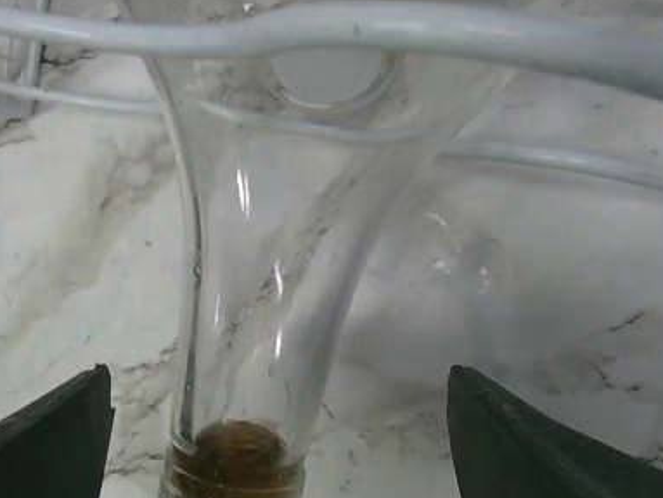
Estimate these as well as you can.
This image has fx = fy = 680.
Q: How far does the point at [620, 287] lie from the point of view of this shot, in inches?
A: 6.3 inches or so.
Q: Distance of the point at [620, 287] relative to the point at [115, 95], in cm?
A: Around 16.3 centimeters, point to point.
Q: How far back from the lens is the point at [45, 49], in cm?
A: That's 23.6 centimeters.
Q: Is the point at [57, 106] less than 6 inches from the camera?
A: No.
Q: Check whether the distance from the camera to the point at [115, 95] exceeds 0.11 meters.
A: Yes.
